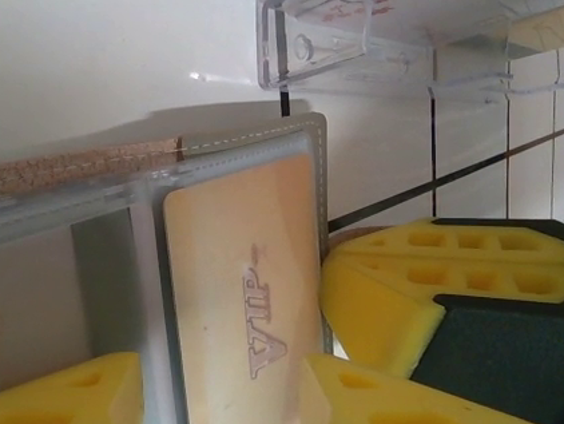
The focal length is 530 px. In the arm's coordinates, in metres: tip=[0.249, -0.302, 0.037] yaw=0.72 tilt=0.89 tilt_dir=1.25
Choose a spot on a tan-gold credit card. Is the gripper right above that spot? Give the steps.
Tan-gold credit card: at (243, 245)
Where the gripper would land: (149, 349)
Gap right in the picture ≈ 0.029 m
Gap up in the picture ≈ 0.017 m
Picture right, in the arm's axes = (cos(yaw), sin(yaw)) = (cos(0.72), sin(0.72)) = (0.752, 0.659)
Picture up, in the arm's axes = (-sin(yaw), cos(yaw)) = (-0.659, 0.752)
Move = gap right · picture right + gap up · picture up = 0.029 · (0.752, 0.659) + 0.017 · (-0.659, 0.752) = (0.011, 0.032) m
Goal = tip + move = (0.249, -0.302) + (0.011, 0.032) = (0.260, -0.270) m
Distance to move = √(0.011² + 0.032²) = 0.034 m
Lined up (within 0.02 m)? 0.034 ≥ 0.02, so no
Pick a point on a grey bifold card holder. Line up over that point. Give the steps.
Grey bifold card holder: at (175, 252)
Where the gripper would land: (149, 349)
Gap right in the picture ≈ 0.007 m
Gap up in the picture ≈ 0.019 m
Picture right, in the arm's axes = (cos(yaw), sin(yaw)) = (cos(0.72), sin(0.72)) = (0.752, 0.659)
Picture up, in the arm's axes = (-sin(yaw), cos(yaw)) = (-0.659, 0.752)
Move = gap right · picture right + gap up · picture up = 0.007 · (0.752, 0.659) + 0.019 · (-0.659, 0.752) = (-0.007, 0.019) m
Goal = tip + move = (0.249, -0.302) + (-0.007, 0.019) = (0.242, -0.283) m
Distance to move = √((-0.007)² + 0.019²) = 0.02025 m
Lined up to begin with (within 0.02 m)? 0.02025 ≥ 0.02, so no
